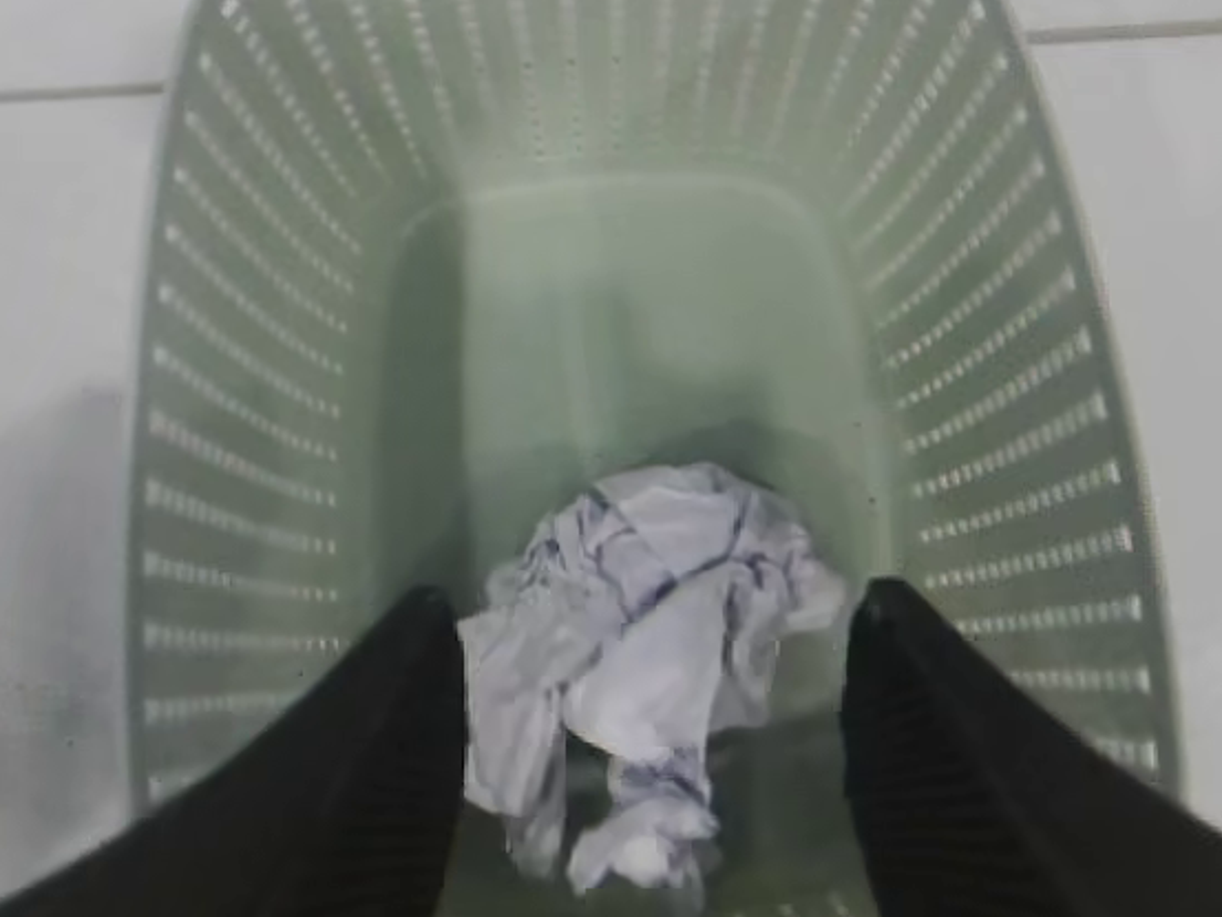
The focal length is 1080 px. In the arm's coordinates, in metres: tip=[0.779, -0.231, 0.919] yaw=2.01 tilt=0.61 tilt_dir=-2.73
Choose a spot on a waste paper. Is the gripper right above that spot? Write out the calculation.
Waste paper: at (635, 661)
Where the gripper would land: (630, 604)
Offset right in the picture: about 0.000 m
Offset up in the picture: about -0.010 m
Picture right, in the arm's axes = (cos(yaw), sin(yaw)) = (cos(2.01), sin(2.01)) = (-0.425, 0.905)
Picture up, in the arm's axes = (-sin(yaw), cos(yaw)) = (-0.905, -0.425)
Move = offset right * picture right + offset up * picture up = 0.000 * (-0.425, 0.905) + (-0.010) * (-0.905, -0.425) = (0.009, 0.004) m
Target = tip + move = (0.779, -0.231) + (0.009, 0.004) = (0.788, -0.227) m
Length of the move = sqrt(0.009^2 + 0.004^2) = 0.010 m
Lined up (within 0.02 m)? 0.010 < 0.02, so yes
